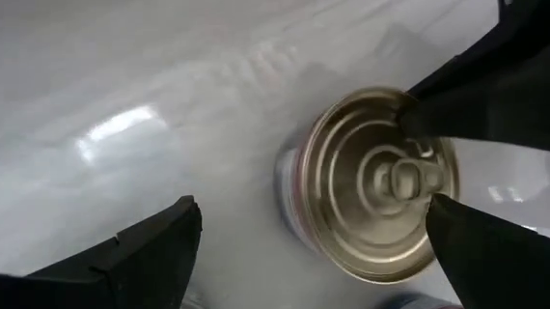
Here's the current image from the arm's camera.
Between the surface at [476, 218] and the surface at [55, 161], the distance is 6 inches.
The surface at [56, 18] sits 6 inches from the camera.
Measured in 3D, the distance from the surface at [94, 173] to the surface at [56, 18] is 3 inches.
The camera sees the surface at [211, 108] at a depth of 6 inches.
